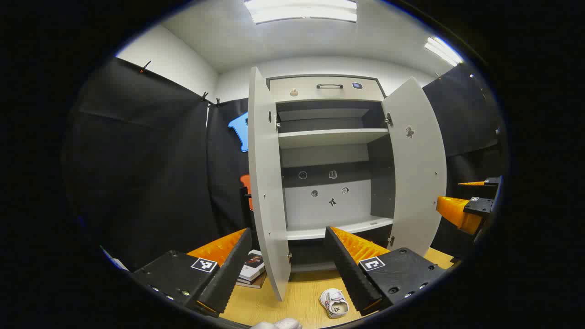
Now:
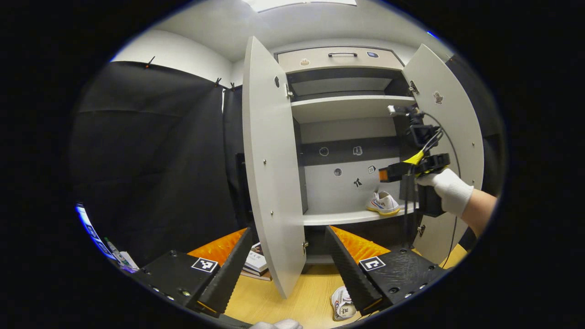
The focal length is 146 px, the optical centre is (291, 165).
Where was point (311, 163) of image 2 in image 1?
[291, 185]
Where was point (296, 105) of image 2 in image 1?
[282, 136]
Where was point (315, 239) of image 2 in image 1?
[295, 252]
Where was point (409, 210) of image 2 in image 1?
[379, 225]
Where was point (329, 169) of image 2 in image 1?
[307, 191]
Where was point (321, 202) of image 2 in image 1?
[299, 220]
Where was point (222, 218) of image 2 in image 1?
[205, 233]
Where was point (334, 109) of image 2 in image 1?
[315, 139]
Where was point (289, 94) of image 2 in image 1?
[277, 125]
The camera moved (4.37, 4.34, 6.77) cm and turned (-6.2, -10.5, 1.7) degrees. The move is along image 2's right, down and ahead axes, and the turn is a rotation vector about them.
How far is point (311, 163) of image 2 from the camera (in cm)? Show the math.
Match in image 1: (291, 185)
Lens distortion: small
Without the rotation = (291, 185) rotated by (6.2, 10.5, -1.7) degrees = (318, 169)
Parallax in x = 318 - 311 = 7 px, too small to triangulate
Estimated depth: about 66.9 cm
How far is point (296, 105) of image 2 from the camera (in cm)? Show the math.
Match in image 1: (282, 136)
Lens distortion: too large to triangulate
Estimated depth: about 43.5 cm
